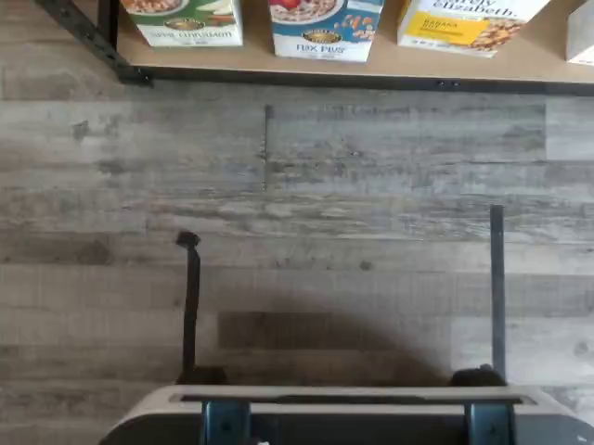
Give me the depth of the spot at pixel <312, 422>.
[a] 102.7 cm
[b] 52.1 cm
b
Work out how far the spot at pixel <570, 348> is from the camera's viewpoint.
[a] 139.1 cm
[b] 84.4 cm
b
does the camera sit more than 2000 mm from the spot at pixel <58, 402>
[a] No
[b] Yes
a
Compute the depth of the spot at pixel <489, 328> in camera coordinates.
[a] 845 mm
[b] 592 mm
a
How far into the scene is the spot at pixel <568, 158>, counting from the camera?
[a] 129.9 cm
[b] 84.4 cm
b
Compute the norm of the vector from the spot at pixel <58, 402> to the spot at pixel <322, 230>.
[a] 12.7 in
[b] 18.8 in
b
